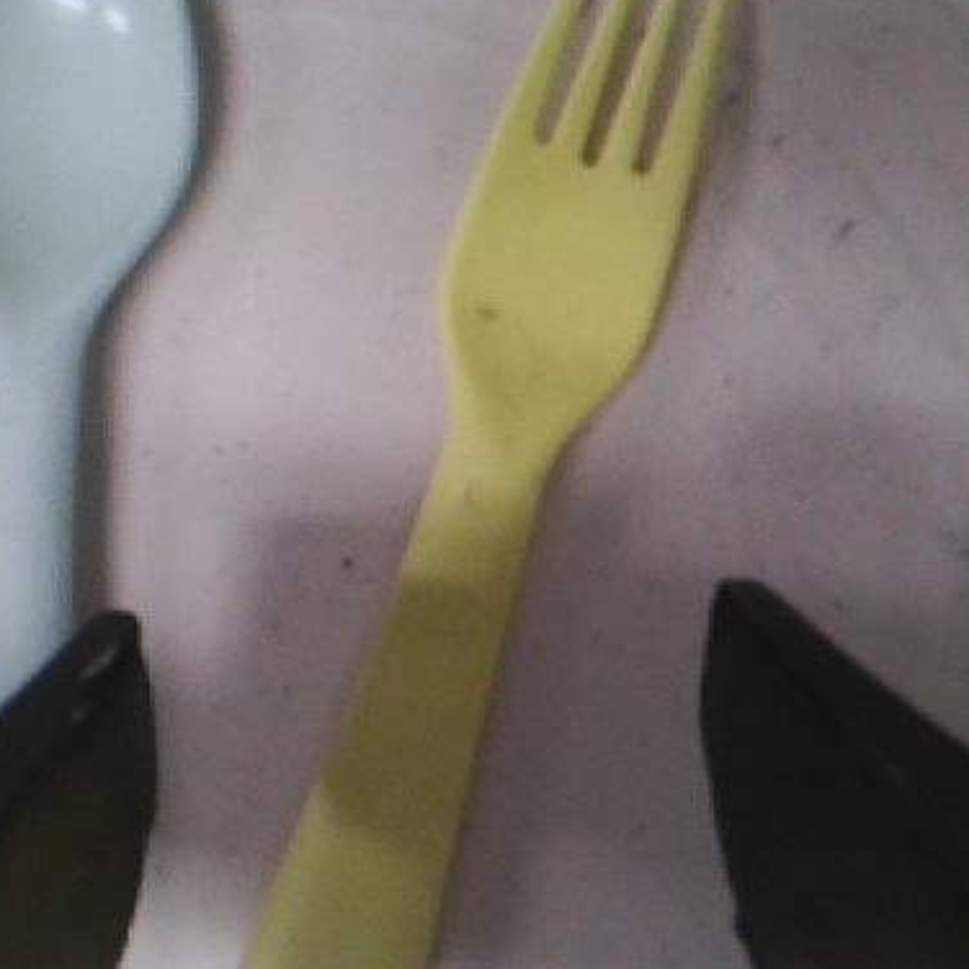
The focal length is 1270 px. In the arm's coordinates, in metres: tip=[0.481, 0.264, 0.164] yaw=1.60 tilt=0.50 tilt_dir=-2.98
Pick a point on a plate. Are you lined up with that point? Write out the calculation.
Plate: pixel (918, 408)
Where the gripper would land: (460, 667)
Error right in the picture: about 0.054 m
Error up in the picture: about 0.028 m
Picture right, in the arm's axes = (cos(yaw), sin(yaw)) = (cos(1.60), sin(1.60)) = (-0.029, 1.000)
Picture up, in the arm's axes = (-sin(yaw), cos(yaw)) = (-1.000, -0.029)
Move = error right * picture right + error up * picture up = 0.054 * (-0.029, 1.000) + 0.028 * (-1.000, -0.029) = (-0.030, 0.053) m
Goal = tip + move = (0.481, 0.264) + (-0.030, 0.053) = (0.451, 0.317) m
Length of the move = sqrt((-0.030)^2 + 0.053^2) = 0.061 m
Lined up (within 0.02 m)? 0.061 >= 0.02, so no
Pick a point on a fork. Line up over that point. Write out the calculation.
Fork: pixel (573, 210)
Where the gripper would land: (460, 667)
Error right in the picture: about 0.014 m
Error up in the picture: about 0.052 m
Picture right, in the arm's axes = (cos(yaw), sin(yaw)) = (cos(1.60), sin(1.60)) = (-0.029, 1.000)
Picture up, in the arm's axes = (-sin(yaw), cos(yaw)) = (-1.000, -0.029)
Move = error right * picture right + error up * picture up = 0.014 * (-0.029, 1.000) + 0.052 * (-1.000, -0.029) = (-0.052, 0.012) m
Goal = tip + move = (0.481, 0.264) + (-0.052, 0.012) = (0.429, 0.276) m
Length of the move = sqrt((-0.052)^2 + 0.012^2) = 0.053 m
Lined up before moving (within 0.02 m)? 0.053 >= 0.02, so no
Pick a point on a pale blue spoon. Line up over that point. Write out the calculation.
Pale blue spoon: pixel (57, 130)
Where the gripper would land: (460, 667)
Error right in the picture: about -0.046 m
Error up in the picture: about 0.062 m
Picture right, in the arm's axes = (cos(yaw), sin(yaw)) = (cos(1.60), sin(1.60)) = (-0.029, 1.000)
Picture up, in the arm's axes = (-sin(yaw), cos(yaw)) = (-1.000, -0.029)
Move = error right * picture right + error up * picture up = -0.046 * (-0.029, 1.000) + 0.062 * (-1.000, -0.029) = (-0.061, -0.048) m
Goal = tip + move = (0.481, 0.264) + (-0.061, -0.048) = (0.420, 0.216) m
Length of the move = sqrt((-0.061)^2 + (-0.048)^2) = 0.078 m
Lined up before moving (within 0.02 m)? 0.078 >= 0.02, so no
